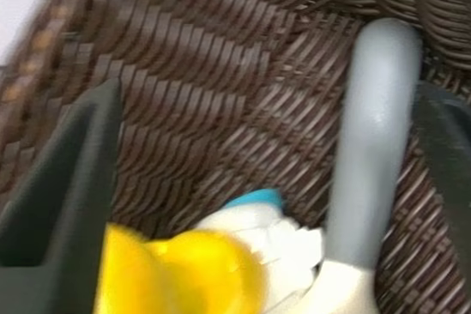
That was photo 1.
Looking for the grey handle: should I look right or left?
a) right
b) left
a)
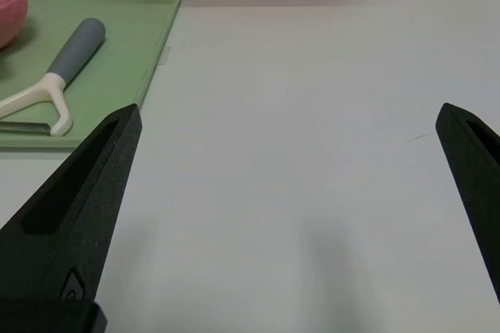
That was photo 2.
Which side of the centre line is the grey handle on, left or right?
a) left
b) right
a)
